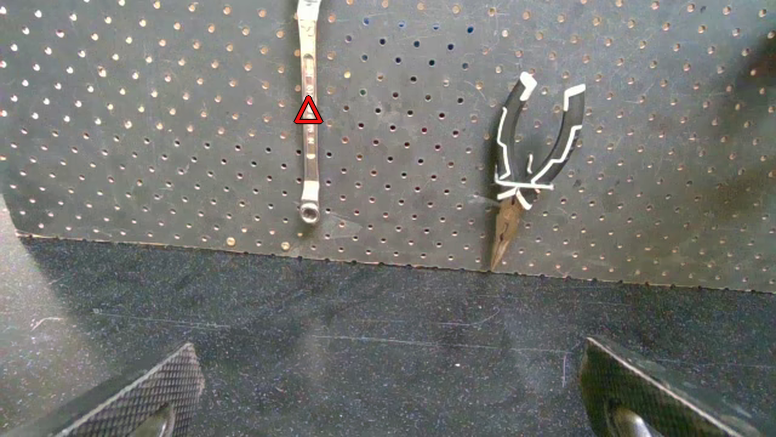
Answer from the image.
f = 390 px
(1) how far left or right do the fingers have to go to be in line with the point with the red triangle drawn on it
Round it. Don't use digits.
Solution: Left by seven centimetres.
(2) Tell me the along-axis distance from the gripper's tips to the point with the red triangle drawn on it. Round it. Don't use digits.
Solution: Twenty-four centimetres.
